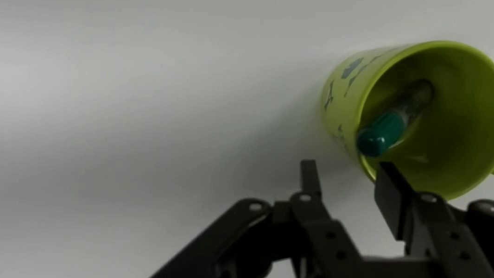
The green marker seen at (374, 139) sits 16cm from the camera.
